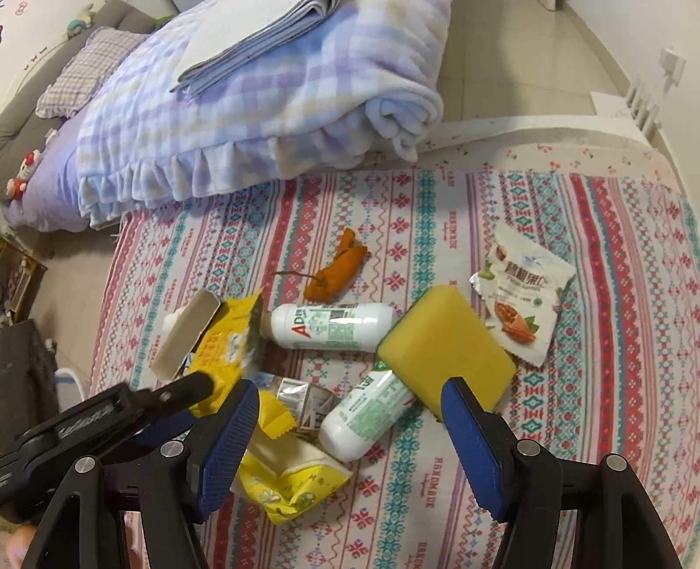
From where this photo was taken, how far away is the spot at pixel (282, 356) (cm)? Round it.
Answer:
About 25 cm
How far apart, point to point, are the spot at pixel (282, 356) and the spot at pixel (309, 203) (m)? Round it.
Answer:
About 0.16 m
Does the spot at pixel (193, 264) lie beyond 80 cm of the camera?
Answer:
No
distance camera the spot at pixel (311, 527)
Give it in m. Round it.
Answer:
About 0.18 m
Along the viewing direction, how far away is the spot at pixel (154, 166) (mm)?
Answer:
About 305 mm
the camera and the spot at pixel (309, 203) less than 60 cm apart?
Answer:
Yes
